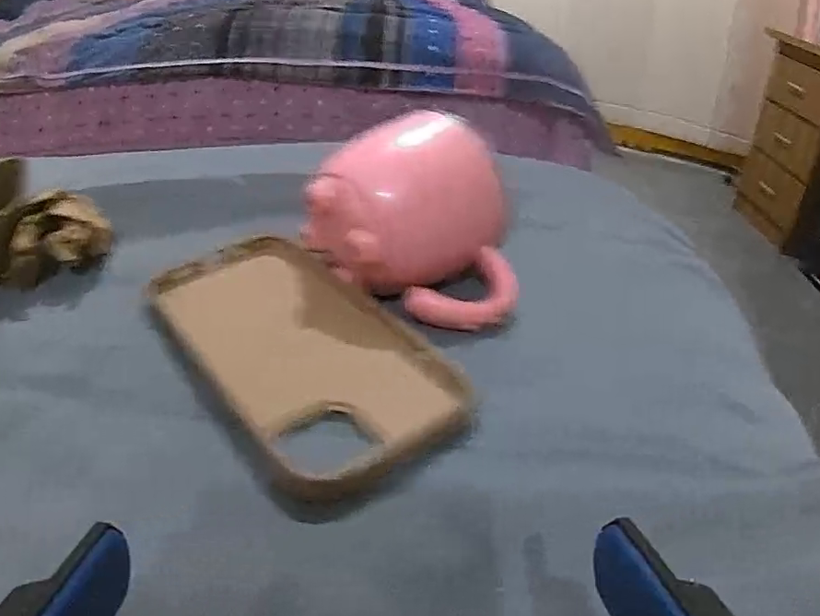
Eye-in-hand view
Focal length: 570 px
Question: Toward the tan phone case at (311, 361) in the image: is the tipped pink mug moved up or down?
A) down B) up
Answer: A

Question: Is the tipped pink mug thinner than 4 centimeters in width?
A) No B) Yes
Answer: A

